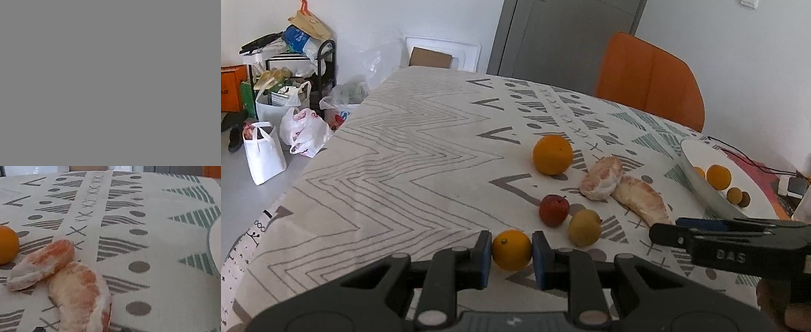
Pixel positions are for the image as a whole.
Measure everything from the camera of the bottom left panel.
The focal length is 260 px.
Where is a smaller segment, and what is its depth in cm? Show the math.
Pixel: (43, 265)
Endpoints: (6, 284), (73, 245)
Size in the image = √((73 − 6)² + (284 − 245)²) = 78 px
Actual size ≈ 6.6 cm
Distance from the camera = focal length × actual size / size in the image = 260 × 6.6 / 78 = 22.0 cm
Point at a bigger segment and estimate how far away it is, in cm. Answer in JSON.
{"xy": [83, 306], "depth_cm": 17.8}
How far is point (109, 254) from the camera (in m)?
0.243
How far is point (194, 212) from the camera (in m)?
0.293
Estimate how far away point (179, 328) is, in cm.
17.1
